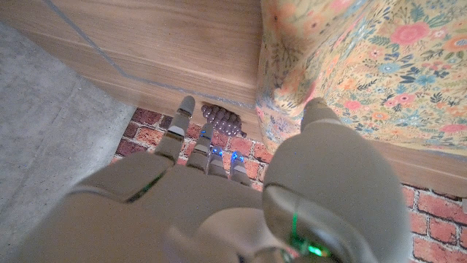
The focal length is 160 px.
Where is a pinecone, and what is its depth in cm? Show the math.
Position in the image: (224, 120)
Edge pixels: (202, 110), (241, 130)
Size in the image = √((241 − 202)² + (130 − 110)²) = 44 px
Real size ≈ 11.5 cm
Distance = focal length × real size ÷ size in the image = 160 × 11.5 ÷ 44 = 41.8 cm
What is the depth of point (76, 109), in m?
0.540
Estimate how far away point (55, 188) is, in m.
0.539
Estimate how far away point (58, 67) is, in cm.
46.6
